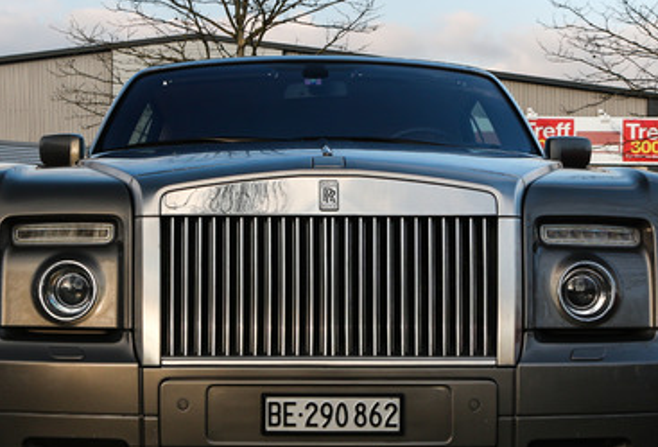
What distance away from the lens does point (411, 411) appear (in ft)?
12.3

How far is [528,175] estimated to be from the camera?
408cm

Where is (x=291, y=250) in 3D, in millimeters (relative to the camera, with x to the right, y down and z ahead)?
(-104, 74, 3786)

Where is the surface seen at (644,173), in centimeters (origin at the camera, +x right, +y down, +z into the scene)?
(96, -15, 417)

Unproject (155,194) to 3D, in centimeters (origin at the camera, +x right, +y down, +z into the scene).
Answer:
(-49, -8, 386)

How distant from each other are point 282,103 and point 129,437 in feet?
6.16

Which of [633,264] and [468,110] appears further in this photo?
[468,110]

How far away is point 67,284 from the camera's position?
386cm

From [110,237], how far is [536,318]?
48.1 inches

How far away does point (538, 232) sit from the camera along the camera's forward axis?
12.7 feet

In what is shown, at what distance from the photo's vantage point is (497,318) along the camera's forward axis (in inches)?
149

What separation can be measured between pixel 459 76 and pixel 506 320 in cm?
218

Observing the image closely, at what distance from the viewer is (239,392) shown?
3.74m

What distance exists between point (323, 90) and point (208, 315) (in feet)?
5.88

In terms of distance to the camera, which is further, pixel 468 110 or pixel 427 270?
pixel 468 110

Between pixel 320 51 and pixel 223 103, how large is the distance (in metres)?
17.4

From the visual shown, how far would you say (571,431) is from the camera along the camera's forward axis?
12.4 ft

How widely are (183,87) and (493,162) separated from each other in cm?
170

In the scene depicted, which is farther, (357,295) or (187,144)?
(187,144)

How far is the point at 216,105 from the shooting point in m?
5.33

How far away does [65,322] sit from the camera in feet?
12.6
